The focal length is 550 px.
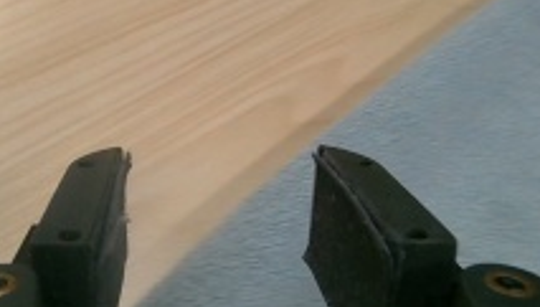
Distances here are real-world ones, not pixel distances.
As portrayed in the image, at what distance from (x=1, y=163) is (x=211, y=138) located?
7.3 centimetres

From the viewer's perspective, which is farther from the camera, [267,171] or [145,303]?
[267,171]

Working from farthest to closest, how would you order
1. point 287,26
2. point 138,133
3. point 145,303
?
point 287,26 → point 138,133 → point 145,303

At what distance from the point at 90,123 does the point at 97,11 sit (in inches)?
2.32

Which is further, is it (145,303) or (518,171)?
(518,171)

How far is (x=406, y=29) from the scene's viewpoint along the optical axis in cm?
28.2

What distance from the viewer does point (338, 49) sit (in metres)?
0.25

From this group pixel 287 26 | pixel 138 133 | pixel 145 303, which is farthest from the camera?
pixel 287 26

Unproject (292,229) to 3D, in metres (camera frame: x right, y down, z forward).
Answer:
(0.006, 0.024, 0.178)

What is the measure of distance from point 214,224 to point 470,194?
0.10 meters

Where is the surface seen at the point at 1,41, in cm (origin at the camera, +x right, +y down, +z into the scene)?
(-9.9, -4.1, 18.9)

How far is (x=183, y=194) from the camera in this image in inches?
7.06

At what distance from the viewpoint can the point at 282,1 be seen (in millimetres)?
263

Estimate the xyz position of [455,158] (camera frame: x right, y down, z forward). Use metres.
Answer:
(0.068, 0.002, 0.224)

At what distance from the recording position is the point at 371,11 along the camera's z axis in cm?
28.2

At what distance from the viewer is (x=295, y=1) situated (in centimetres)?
26.6

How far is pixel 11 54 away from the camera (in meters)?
0.19

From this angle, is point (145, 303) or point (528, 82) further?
point (528, 82)

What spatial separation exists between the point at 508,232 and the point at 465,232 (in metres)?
0.02

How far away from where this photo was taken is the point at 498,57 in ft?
0.89

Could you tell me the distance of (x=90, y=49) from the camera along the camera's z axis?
20.3cm

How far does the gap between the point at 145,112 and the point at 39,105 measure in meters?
0.04
